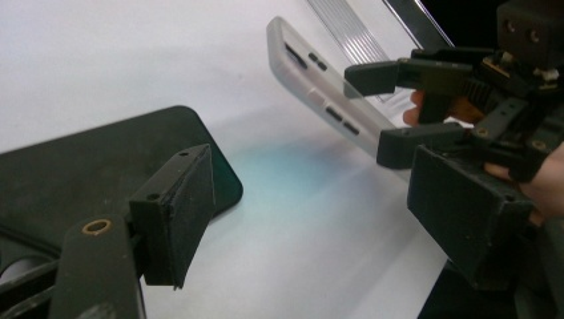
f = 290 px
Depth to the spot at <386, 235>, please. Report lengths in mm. 260 mm
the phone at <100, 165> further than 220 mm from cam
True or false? false
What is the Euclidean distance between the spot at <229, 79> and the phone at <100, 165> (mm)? 125 mm
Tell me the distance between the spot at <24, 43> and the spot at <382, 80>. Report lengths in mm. 229 mm
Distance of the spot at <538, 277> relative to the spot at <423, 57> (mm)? 197 mm
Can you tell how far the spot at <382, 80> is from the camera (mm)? 212 mm
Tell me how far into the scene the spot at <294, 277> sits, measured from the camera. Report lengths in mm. 195 mm
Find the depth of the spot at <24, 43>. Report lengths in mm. 168 mm
